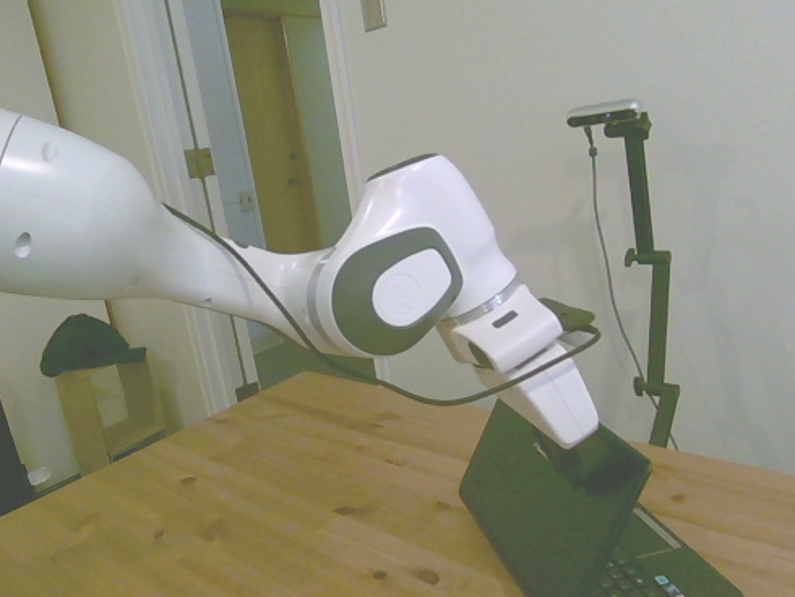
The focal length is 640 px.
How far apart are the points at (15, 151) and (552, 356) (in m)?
0.381
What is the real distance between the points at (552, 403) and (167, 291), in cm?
30.9
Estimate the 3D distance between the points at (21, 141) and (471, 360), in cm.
35.4
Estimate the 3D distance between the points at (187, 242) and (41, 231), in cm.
14.7
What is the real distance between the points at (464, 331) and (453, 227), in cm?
8.7
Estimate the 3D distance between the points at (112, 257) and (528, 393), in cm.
30.6
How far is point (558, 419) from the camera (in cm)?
48.9
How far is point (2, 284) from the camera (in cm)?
37.8
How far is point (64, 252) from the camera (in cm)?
37.1
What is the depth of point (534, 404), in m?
0.487
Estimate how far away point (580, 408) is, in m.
0.491
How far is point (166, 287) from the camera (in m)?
0.492
